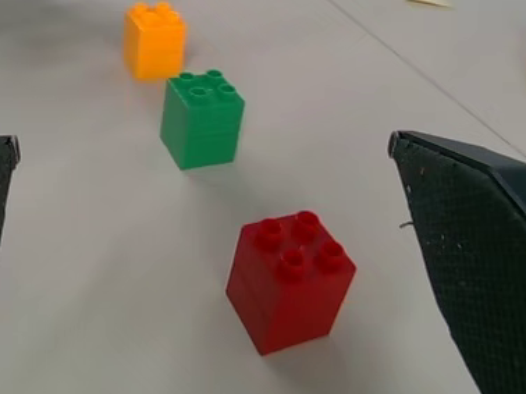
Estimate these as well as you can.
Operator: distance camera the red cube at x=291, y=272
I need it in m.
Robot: 0.186m
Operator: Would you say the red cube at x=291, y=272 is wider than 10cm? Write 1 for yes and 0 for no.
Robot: 0
